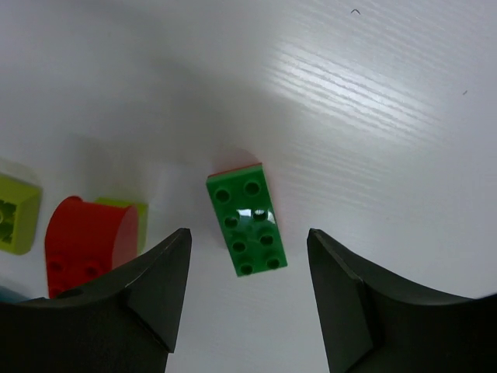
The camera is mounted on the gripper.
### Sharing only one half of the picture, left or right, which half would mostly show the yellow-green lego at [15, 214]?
left

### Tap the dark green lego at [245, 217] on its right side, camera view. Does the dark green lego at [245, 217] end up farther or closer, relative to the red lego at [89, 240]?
closer

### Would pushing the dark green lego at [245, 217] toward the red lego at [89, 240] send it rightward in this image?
no

